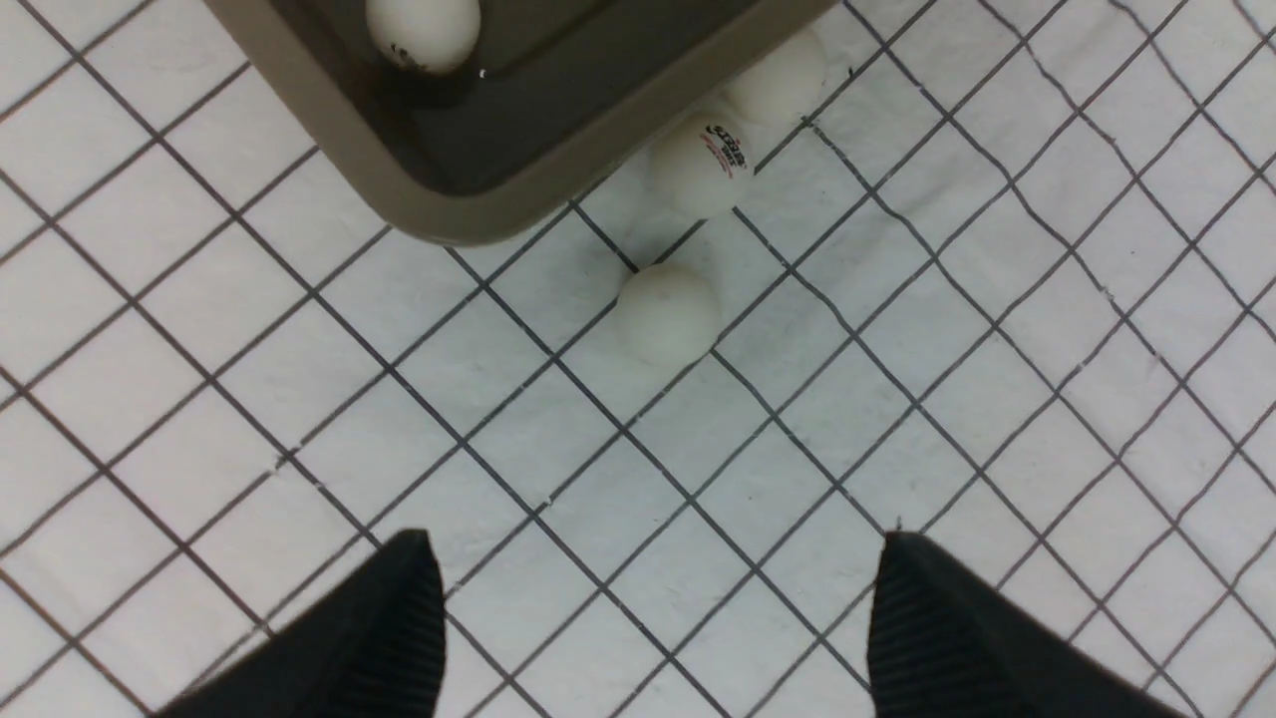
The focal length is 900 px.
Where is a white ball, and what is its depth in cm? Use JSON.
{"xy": [666, 305], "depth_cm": 32.0}
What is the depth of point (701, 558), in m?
0.35
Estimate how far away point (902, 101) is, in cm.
37.3
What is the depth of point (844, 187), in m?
0.37
